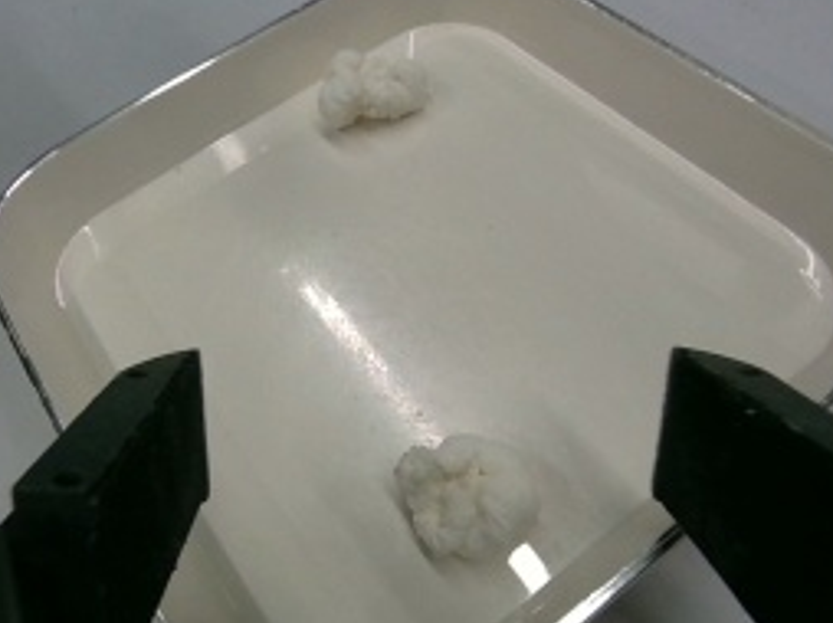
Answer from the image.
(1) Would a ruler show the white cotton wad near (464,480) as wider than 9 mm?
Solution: Yes
